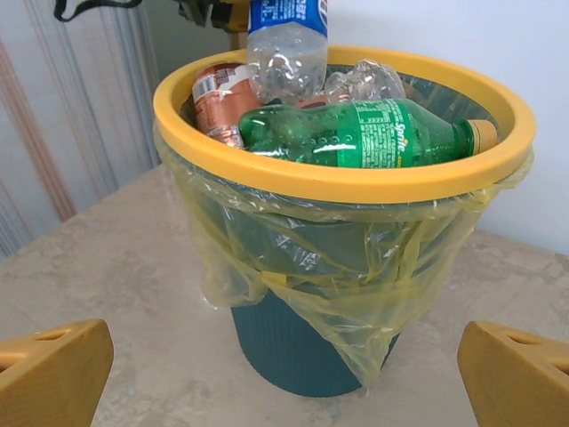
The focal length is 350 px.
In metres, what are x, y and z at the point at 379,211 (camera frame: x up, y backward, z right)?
(0.000, -0.176, 0.049)

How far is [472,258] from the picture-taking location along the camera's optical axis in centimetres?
55.1

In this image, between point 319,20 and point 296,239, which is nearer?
point 296,239

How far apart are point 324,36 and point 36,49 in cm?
53.0

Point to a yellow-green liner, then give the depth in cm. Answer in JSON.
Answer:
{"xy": [294, 268], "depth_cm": 21.5}

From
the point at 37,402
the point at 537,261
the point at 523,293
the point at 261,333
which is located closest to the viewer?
the point at 37,402

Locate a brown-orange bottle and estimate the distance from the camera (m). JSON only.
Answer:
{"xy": [218, 99], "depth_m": 0.272}

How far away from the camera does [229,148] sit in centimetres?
19.0

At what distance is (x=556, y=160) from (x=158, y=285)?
60.7 cm

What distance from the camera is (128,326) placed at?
44.8cm

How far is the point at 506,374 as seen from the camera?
0.246 feet

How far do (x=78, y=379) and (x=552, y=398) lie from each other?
98 millimetres

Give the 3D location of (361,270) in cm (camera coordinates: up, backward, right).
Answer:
(-3.6, -21.2, 4.8)

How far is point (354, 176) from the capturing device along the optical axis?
17.0 cm

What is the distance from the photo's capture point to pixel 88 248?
1.846ft

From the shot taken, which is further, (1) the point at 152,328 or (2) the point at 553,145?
(2) the point at 553,145

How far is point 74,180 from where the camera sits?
0.682 m

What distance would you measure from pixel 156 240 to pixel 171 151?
1.278 ft

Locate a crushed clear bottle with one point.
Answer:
(359, 82)

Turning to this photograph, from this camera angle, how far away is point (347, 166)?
0.643 ft

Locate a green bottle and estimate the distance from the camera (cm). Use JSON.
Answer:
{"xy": [356, 133], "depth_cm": 19.8}
